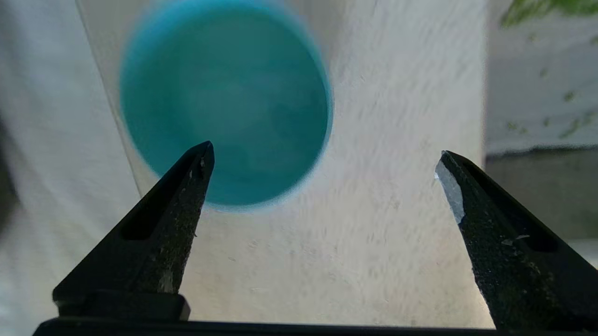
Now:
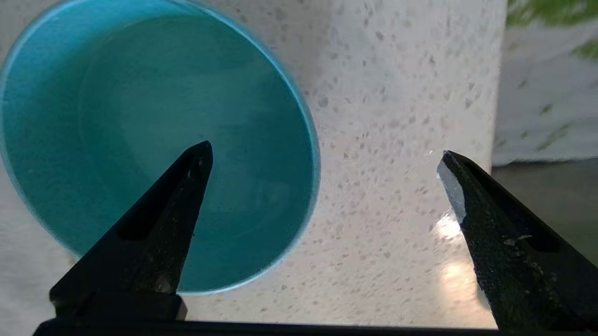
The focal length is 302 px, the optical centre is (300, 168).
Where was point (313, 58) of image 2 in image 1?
[332, 38]
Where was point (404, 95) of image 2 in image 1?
[405, 66]
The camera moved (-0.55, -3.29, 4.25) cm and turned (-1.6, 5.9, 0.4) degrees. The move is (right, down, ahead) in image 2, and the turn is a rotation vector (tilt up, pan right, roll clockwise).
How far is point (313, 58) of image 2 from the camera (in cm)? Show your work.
Match in image 1: (332, 38)
Lens distortion: small
Without the rotation = (332, 38) rotated by (1.6, -5.9, -0.4) degrees = (300, 29)
Disparity in y = 29 - 58 = -29 px
Pixels from centre = 29 - 168 = -139 px
Depth = (focal length × move down - pixels from centre × move ahead) / disparity = (302 × (-3.29) - (-139) × 4.25) / (-29) = (-993.58 - (-590.75)) / (-29) = -402.83 / (-29) = 13.9 cm
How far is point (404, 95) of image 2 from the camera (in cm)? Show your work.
Match in image 1: (405, 66)
Lens distortion: small
Without the rotation = (405, 66) rotated by (1.6, -5.9, -0.4) degrees = (371, 59)
Disparity in y = 59 - 95 = -36 px
Pixels from centre = 59 - 168 = -109 px
Depth = (focal length × move down - pixels from centre × move ahead) / disparity = (302 × (-3.29) - (-109) × 4.25) / (-36) = (-993.58 - (-463.25)) / (-36) = -530.33 / (-36) = 14.7 cm
